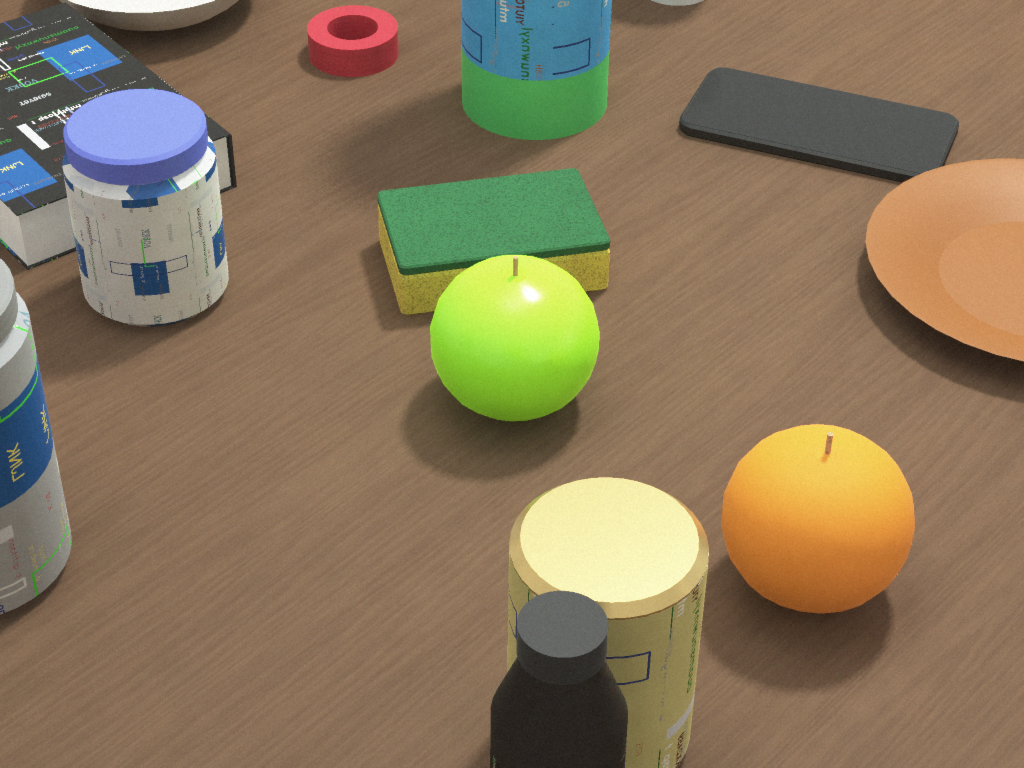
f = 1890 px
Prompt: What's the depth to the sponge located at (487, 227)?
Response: ~989 mm.

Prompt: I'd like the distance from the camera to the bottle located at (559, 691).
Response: ~621 mm.

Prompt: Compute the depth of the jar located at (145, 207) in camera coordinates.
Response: ~920 mm.

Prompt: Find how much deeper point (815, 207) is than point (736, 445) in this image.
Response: ~157 mm.

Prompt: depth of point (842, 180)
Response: ~1084 mm.

